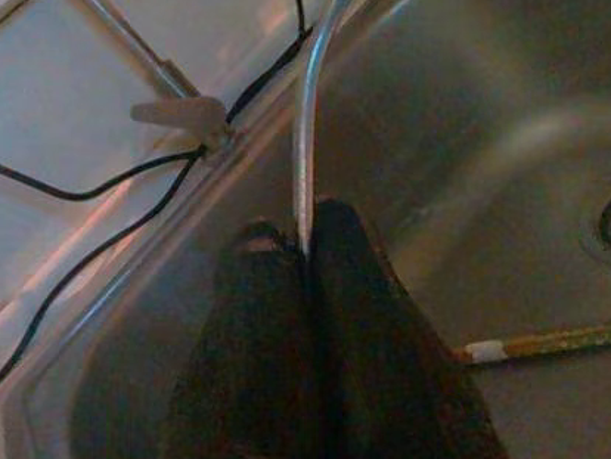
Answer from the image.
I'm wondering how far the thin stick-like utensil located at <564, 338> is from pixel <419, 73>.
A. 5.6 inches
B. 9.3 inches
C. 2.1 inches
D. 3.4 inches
B. 9.3 inches
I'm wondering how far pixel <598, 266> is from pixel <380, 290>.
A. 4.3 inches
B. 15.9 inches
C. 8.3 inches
B. 15.9 inches
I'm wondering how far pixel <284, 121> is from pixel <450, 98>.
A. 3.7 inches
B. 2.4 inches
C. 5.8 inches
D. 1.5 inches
C. 5.8 inches
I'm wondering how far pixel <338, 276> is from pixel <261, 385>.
0.7 inches.
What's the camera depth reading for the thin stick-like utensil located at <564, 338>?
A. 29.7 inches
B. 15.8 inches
B. 15.8 inches
